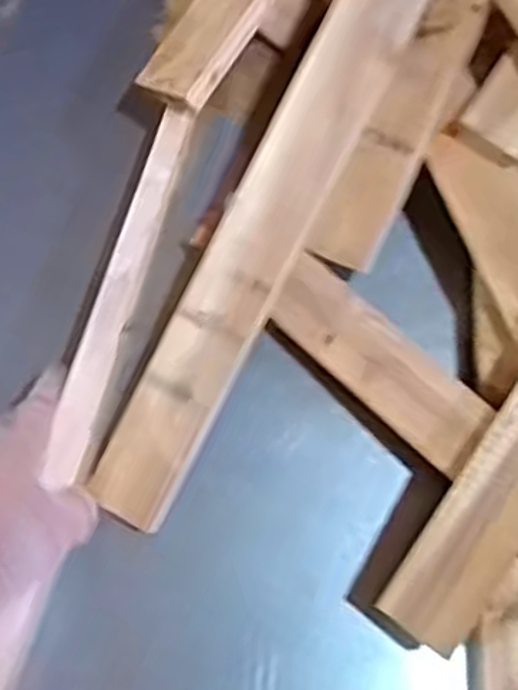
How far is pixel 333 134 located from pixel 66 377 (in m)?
0.23

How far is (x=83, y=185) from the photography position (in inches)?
25.76

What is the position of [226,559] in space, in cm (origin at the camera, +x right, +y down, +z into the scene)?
(-2.1, 14.1, 61.9)

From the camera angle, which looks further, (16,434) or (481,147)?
(481,147)

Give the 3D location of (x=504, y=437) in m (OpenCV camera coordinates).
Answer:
(0.144, 0.053, 0.546)

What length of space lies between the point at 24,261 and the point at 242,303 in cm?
17.5

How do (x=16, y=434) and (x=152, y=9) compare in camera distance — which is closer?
(x=16, y=434)

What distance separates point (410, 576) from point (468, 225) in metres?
0.23

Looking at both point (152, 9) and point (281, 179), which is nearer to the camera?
point (281, 179)

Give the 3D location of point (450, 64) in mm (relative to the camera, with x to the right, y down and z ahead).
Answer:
(126, -184, 585)

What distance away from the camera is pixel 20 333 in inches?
24.82

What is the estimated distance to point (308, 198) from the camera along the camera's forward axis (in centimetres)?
56.7

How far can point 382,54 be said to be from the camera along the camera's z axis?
0.56 m

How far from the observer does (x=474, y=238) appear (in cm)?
60.4

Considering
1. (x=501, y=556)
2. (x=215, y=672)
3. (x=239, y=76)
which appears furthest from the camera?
(x=239, y=76)

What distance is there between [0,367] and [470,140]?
1.161ft

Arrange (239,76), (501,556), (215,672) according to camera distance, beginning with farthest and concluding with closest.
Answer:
(239,76) → (215,672) → (501,556)

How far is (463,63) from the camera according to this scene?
0.59 metres

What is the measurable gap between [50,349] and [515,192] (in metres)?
0.33

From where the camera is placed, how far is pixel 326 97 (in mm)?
565

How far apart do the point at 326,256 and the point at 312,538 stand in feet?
0.61

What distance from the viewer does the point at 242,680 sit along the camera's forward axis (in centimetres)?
58.5

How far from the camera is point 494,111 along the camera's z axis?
22.78 inches
